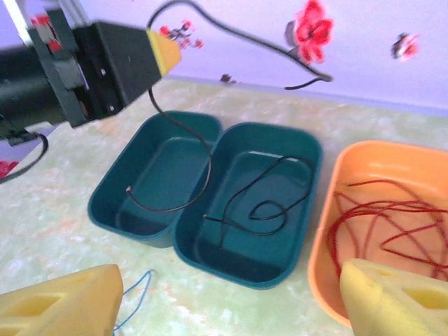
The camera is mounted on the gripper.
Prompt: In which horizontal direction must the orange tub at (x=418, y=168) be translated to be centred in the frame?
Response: left

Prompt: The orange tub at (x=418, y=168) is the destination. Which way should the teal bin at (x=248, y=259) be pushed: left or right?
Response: right

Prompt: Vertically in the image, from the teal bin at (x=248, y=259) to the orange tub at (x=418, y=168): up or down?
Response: up

